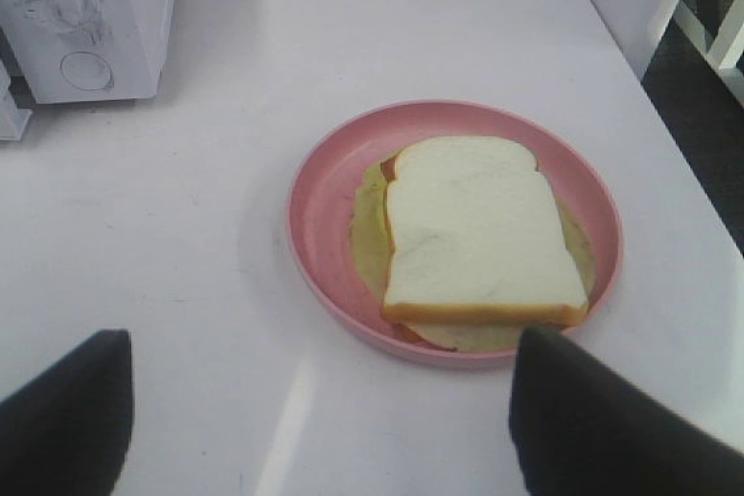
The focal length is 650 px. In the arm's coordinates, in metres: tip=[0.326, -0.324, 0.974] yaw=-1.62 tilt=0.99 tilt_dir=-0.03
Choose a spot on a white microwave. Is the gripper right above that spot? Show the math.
White microwave: pixel (57, 1)
Spot straight below the gripper: below the picture
Error right in the picture: about -0.170 m
Error up in the picture: about 0.312 m
Picture right, in the arm's axes = (cos(yaw), sin(yaw)) = (cos(-1.62), sin(-1.62)) = (-0.049, -0.999)
Picture up, in the arm's axes = (-sin(yaw), cos(yaw)) = (0.999, -0.049)
Move = error right * picture right + error up * picture up = -0.170 * (-0.049, -0.999) + 0.312 * (0.999, -0.049) = (0.320, 0.155) m
Goal = tip + move = (0.326, -0.324) + (0.320, 0.155) = (0.646, -0.169) m
Distance to move = sqrt(0.320^2 + 0.155^2) = 0.356 m
Lined up (within 0.02 m)? 0.356 >= 0.02, so no
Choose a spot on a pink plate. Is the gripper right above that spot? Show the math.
Pink plate: pixel (328, 179)
Spot straight below the gripper: below the picture
Error right in the picture: about 0.004 m
Error up in the picture: about 0.240 m
Picture right, in the arm's axes = (cos(yaw), sin(yaw)) = (cos(-1.62), sin(-1.62)) = (-0.049, -0.999)
Picture up, in the arm's axes = (-sin(yaw), cos(yaw)) = (0.999, -0.049)
Move = error right * picture right + error up * picture up = 0.004 * (-0.049, -0.999) + 0.240 * (0.999, -0.049) = (0.240, -0.016) m
Goal = tip + move = (0.326, -0.324) + (0.240, -0.016) = (0.566, -0.340) m
Distance to move = sqrt(0.240^2 + (-0.016)^2) = 0.241 m
Lined up (within 0.02 m)? 0.241 >= 0.02, so no
